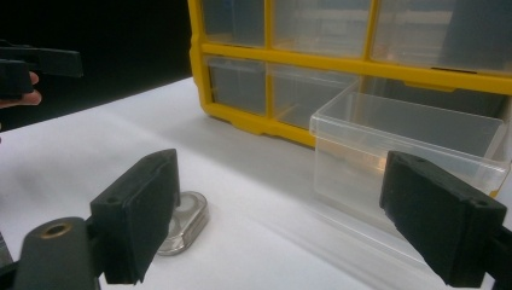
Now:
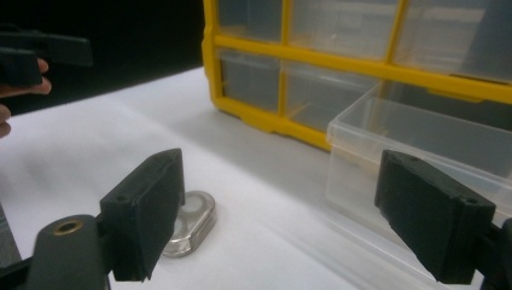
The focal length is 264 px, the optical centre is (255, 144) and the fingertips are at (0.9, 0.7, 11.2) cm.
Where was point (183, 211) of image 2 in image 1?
[176, 211]
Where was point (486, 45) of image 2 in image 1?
[456, 40]
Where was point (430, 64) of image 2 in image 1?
[407, 59]
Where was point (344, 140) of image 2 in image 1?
[328, 132]
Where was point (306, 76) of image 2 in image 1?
[291, 77]
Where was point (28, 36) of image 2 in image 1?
[19, 50]
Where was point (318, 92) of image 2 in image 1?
[303, 92]
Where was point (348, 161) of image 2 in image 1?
[334, 155]
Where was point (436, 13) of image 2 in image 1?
[409, 17]
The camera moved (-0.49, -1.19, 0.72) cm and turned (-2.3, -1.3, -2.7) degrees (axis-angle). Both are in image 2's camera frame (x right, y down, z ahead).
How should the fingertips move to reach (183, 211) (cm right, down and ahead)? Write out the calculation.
In image 1: (176, 211)
Lens distortion: small
Without the rotation = (176, 211) rotated by (2.3, 1.3, 2.7) degrees = (180, 196)
Shift in y = 196 − 211 = -15 px
Pixels from centre = 196 − 144 = 52 px
Depth = (focal length × move down − pixels from centre × move ahead) ÷ shift = (264 × (-1.19) − 52 × 0.72) ÷ (-15) = (-314.16 − 37.44) ÷ (-15) = -351.6 ÷ (-15) = 23.4 cm
Right of the camera = (x − centre x) × depth ÷ focal length = (183 − 255) × 23.4 ÷ 264 = -6.4 cm
Down from the camera = (y − centre y) × depth ÷ focal length = (211 − 144) × 23.4 ÷ 264 = 5.9 cm
From the fingertips = (right, down, depth) − fingertips = (-6.4, 5.9, 23.4) − (0.9, 0.7, 11.2) = (-7.3, 5.2, 12.2) cm
Between the fingers? no
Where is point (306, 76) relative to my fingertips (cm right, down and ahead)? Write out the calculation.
In image 1: (291, 77)
Lens distortion: small
Without the rotation = (291, 77) rotated by (2.3, 1.3, 2.7) degrees = (301, 67)
Shift in y = 67 − 76 = -9 px, too small to triangulate
Depth ≈ 30.0 cm
Right of the camera = (x − centre x) × depth ÷ focal length = (306 − 255) × 30.0 ÷ 264 = 5.8 cm
Down from the camera = (y − centre y) × depth ÷ focal length = (76 − 144) × 30.0 ÷ 264 = -7.7 cm
From the fingertips = (right, down, depth) − fingertips = (5.8, -7.7, 30.0) − (0.9, 0.7, 11.2) = (4.9, -8.4, 18.8) cm
Between the fingers? no
